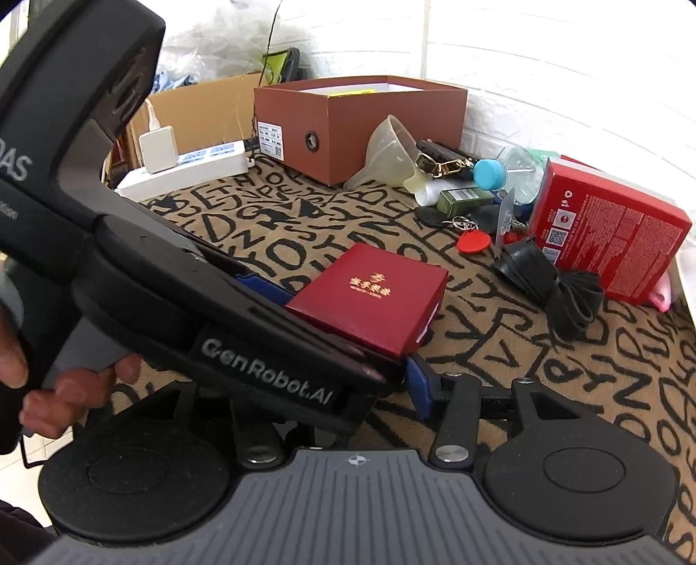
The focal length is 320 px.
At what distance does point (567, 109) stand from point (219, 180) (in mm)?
493

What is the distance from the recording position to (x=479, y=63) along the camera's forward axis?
0.42m

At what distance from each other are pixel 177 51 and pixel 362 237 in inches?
25.65

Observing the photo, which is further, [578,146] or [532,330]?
[578,146]

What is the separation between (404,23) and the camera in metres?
0.47

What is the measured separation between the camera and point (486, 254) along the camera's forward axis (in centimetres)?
26.7

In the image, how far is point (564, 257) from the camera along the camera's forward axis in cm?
21.6

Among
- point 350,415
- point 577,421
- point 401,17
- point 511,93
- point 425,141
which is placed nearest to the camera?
point 577,421

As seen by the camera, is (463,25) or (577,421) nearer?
(577,421)

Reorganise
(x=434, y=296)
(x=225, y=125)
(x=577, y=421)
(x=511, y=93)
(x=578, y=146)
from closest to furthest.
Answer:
(x=577, y=421)
(x=434, y=296)
(x=578, y=146)
(x=511, y=93)
(x=225, y=125)

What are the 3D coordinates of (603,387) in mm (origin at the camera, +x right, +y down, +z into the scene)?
(156, 68, 154)

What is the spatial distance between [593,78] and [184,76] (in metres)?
0.76

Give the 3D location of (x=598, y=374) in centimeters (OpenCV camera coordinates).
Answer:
(15.7, 6.1, 16.3)

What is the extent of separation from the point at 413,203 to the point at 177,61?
2.059 feet

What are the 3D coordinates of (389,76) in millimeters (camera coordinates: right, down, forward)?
(60, -388, 530)

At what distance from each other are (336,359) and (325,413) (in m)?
0.02

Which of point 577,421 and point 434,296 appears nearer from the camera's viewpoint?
point 577,421

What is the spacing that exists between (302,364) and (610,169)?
0.49 metres

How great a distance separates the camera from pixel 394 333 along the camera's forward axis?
0.509 ft

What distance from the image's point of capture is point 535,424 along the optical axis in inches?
2.45

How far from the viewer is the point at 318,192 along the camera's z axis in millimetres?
382

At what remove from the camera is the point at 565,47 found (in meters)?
0.30

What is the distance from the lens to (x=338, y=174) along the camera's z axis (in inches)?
14.16
